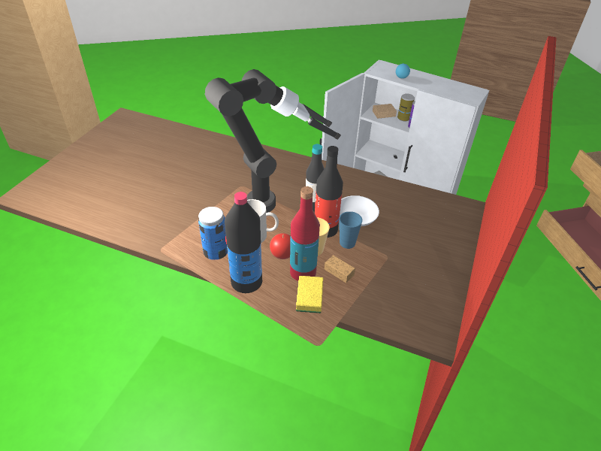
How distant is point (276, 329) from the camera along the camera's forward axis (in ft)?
6.928

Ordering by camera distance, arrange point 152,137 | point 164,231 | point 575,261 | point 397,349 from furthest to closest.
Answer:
point 575,261, point 397,349, point 152,137, point 164,231

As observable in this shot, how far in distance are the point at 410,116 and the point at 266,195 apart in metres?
1.130

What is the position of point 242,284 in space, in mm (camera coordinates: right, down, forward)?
(-156, 158, 1321)

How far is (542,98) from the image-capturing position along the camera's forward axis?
41.01 inches

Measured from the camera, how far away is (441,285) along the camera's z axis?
1388 millimetres

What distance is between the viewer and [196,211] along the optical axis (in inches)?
62.32

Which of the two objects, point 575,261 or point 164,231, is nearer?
point 164,231

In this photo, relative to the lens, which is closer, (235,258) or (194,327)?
(235,258)

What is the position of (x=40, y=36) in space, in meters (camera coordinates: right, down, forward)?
(-1.246, -0.907, 2.359)

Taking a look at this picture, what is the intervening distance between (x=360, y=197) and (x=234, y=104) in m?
0.545

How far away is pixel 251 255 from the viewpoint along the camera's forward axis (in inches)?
49.25

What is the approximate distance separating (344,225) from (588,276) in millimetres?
1391

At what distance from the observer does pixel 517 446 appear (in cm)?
177.6

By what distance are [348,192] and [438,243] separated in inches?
13.84

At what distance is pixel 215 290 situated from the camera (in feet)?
7.405

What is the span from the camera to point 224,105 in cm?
125.2
